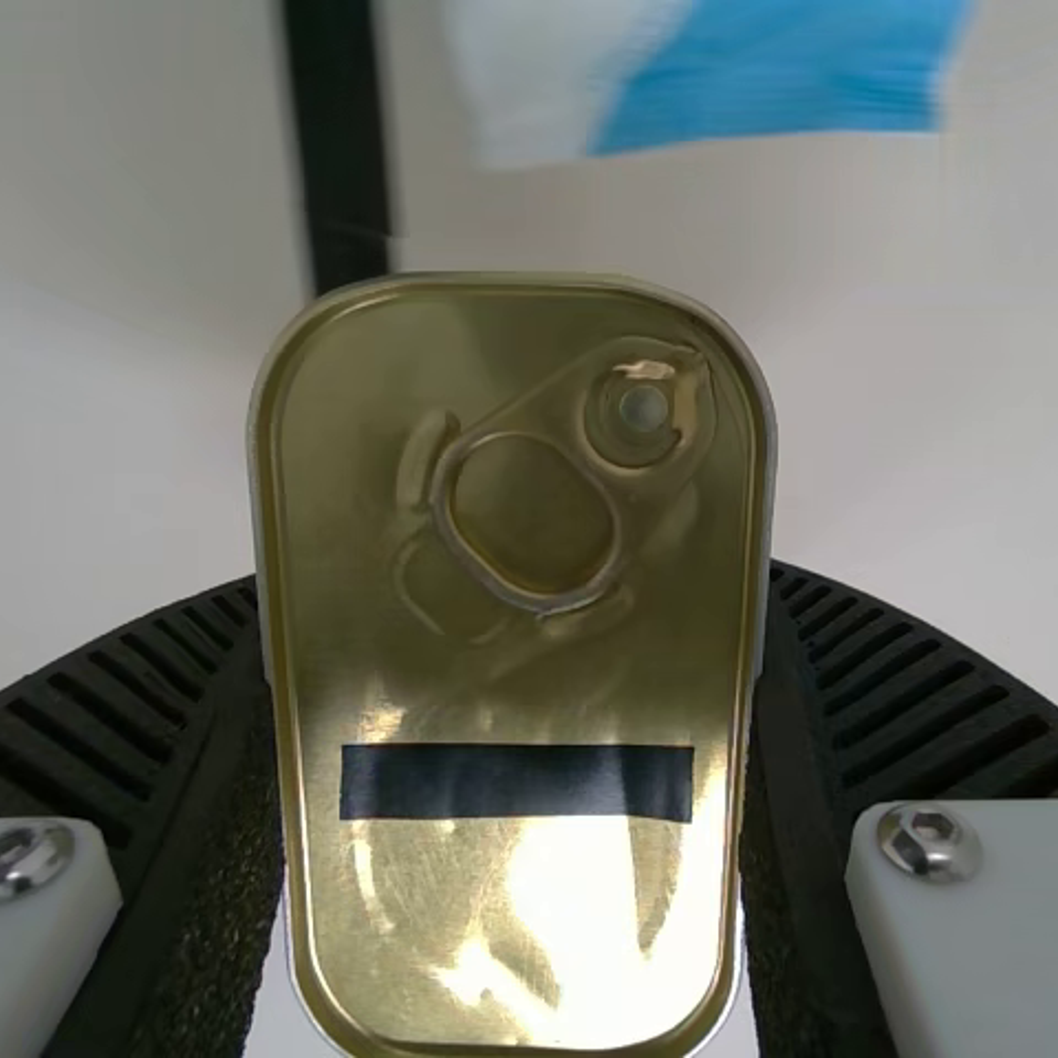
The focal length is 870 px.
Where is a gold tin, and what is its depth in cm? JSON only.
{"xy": [514, 468], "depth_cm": 8.6}
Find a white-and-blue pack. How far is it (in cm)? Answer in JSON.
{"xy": [569, 78], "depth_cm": 13.9}
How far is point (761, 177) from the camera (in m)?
0.181
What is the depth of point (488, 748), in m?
0.091
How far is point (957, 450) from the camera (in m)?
0.198
